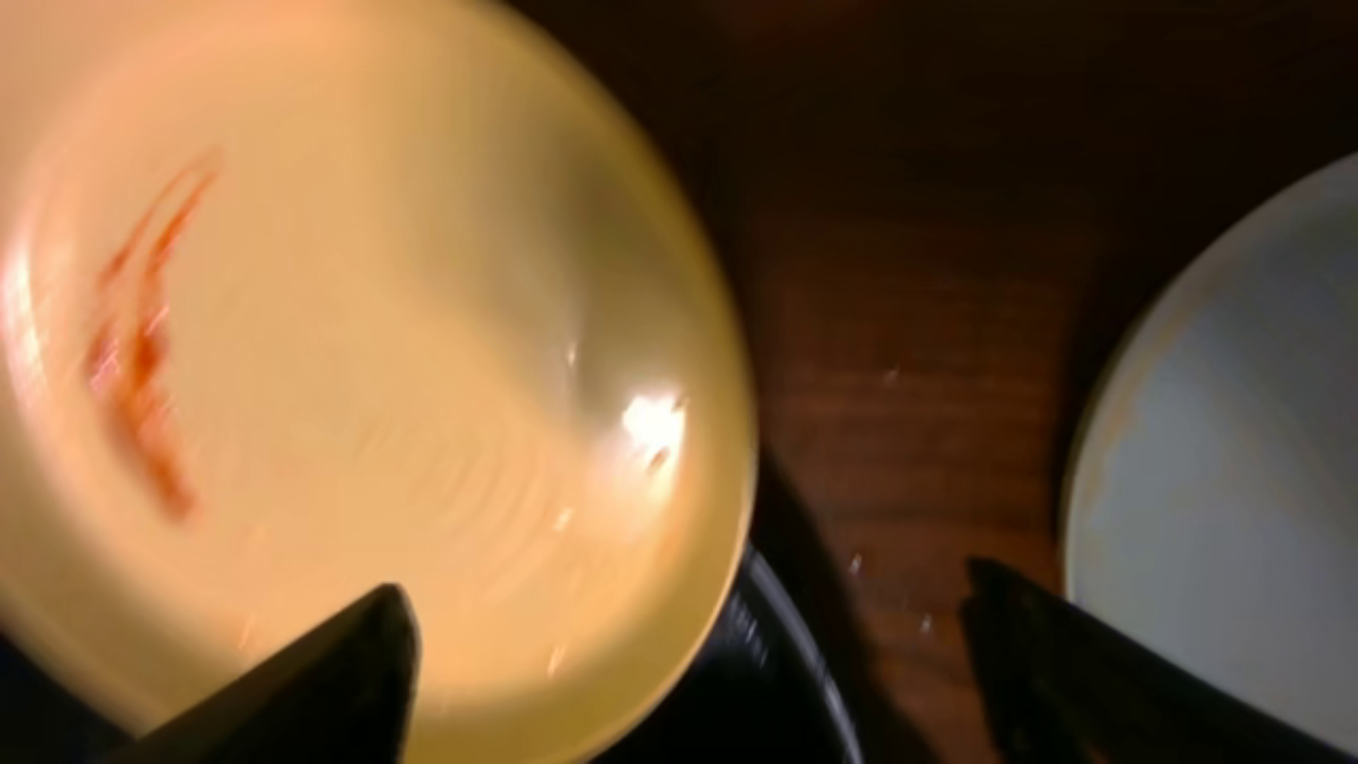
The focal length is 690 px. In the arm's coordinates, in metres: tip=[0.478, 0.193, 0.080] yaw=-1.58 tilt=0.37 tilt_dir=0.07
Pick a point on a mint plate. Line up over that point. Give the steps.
Mint plate: pixel (1229, 489)
Going straight down, the gripper lands at: (683, 504)
Offset right in the image: about 0.135 m
Offset up in the image: about 0.003 m
Image right, in the arm's axes = (cos(yaw), sin(yaw)) = (cos(-1.58), sin(-1.58)) = (-0.009, -1.000)
Image up, in the arm's axes = (-sin(yaw), cos(yaw)) = (1.000, -0.009)
Move = offset right * image right + offset up * image up = 0.135 * (-0.009, -1.000) + 0.003 * (1.000, -0.009) = (0.002, -0.135) m
New position = tip + move = (0.478, 0.193) + (0.002, -0.135) = (0.480, 0.058) m
Distance to move = sqrt(0.002^2 + (-0.135)^2) = 0.135 m
Lined up before moving (within 0.02 m)? 0.135 >= 0.02, so no
